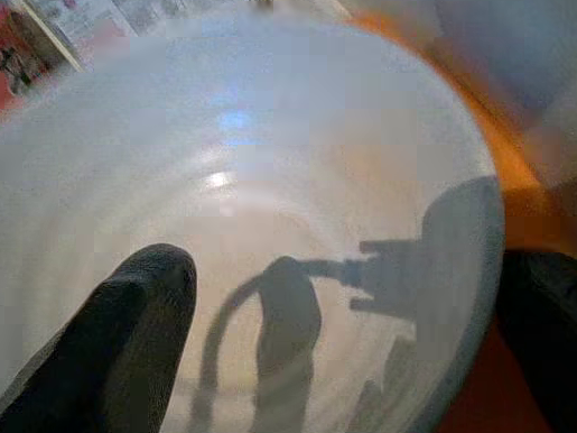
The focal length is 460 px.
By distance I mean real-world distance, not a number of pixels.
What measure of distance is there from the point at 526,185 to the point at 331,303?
63 millimetres

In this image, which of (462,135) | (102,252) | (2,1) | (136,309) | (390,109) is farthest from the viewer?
(2,1)

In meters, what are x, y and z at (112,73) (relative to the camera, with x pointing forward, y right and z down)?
(0.156, -0.059, -0.048)

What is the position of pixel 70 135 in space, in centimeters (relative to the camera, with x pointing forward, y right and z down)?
(15.6, -7.3, -2.7)

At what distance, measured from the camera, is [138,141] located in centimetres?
16.4

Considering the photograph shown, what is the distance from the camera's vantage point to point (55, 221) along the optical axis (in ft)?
0.52

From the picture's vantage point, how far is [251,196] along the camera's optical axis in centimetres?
16.3

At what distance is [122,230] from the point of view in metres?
0.17

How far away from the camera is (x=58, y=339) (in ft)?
0.22

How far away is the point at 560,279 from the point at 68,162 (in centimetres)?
15.0

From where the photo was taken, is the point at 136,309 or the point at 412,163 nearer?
the point at 136,309

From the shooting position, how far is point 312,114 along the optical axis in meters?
0.15

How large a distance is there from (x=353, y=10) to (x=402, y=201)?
14.2 cm

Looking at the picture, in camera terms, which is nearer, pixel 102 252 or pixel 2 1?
pixel 102 252

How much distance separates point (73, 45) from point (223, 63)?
0.708 ft

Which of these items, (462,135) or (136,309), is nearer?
(136,309)

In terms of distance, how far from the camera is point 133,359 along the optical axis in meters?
0.07

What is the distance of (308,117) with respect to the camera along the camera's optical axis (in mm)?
153

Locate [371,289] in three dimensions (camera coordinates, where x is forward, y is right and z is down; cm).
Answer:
(12.9, 2.4, 2.1)

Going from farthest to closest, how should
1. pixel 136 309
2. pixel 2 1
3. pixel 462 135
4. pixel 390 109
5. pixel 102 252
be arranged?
pixel 2 1 > pixel 102 252 > pixel 390 109 > pixel 462 135 > pixel 136 309

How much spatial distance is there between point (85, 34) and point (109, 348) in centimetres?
30.9

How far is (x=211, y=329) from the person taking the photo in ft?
0.48

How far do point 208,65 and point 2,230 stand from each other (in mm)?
85
